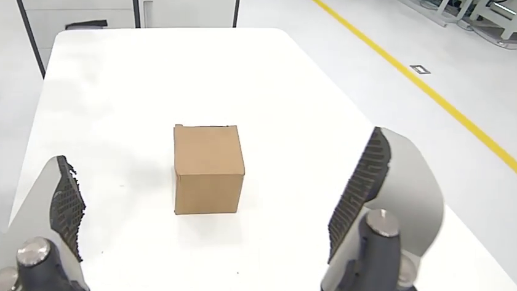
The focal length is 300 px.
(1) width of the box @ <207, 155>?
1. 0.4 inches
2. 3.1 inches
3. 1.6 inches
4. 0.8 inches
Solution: 2. 3.1 inches
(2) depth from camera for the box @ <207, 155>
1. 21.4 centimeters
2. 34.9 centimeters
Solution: 2. 34.9 centimeters
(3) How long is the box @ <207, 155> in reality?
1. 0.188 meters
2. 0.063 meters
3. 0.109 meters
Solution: 3. 0.109 meters
